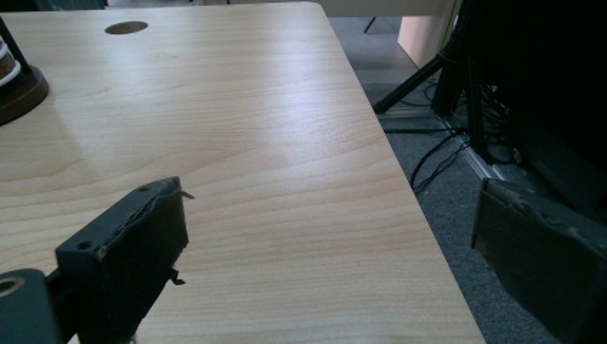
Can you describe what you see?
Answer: I see a light wood-grain tabletop between two dark gripper fingers, with a grey floor, black cables and a dark stand off to the right.
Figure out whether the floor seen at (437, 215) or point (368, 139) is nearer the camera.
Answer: point (368, 139)
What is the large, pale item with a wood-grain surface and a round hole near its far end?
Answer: A table or desk
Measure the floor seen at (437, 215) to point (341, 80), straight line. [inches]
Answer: 32.6
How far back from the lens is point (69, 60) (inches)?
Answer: 12.1
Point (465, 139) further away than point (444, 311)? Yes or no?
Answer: yes
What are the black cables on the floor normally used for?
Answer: They are normally used to carry power or data between devices.
